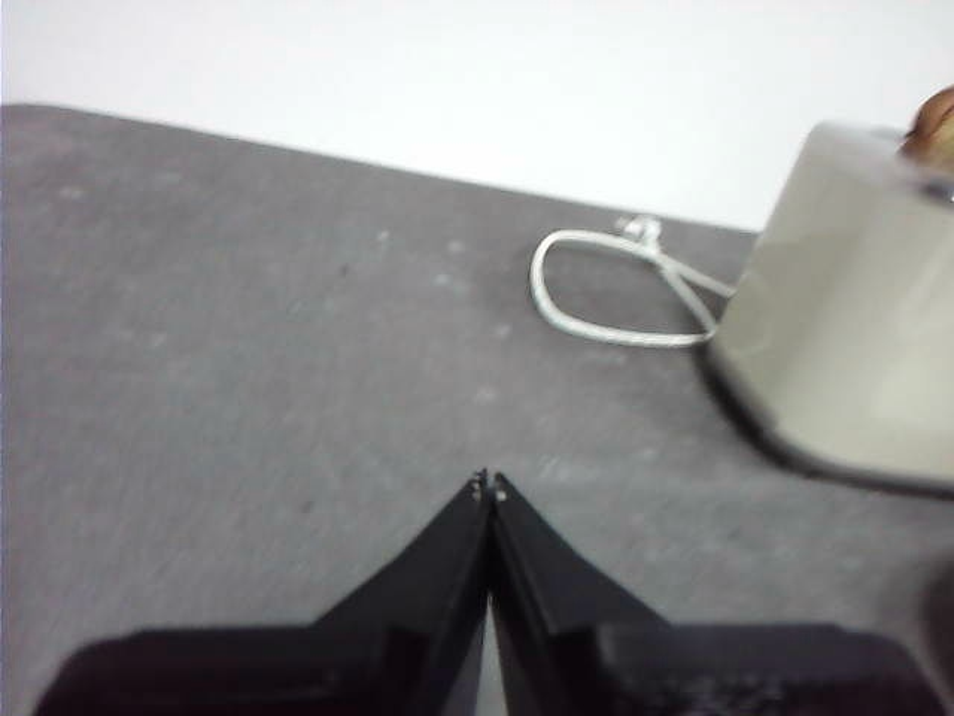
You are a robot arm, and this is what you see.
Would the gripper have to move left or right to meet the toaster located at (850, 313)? Right
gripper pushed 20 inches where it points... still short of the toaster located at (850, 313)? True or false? False
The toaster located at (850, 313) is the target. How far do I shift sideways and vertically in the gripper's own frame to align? Right by 7.6 inches, down by 1.3 inches
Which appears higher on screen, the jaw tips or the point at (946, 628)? The jaw tips
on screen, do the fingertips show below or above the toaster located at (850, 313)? Below
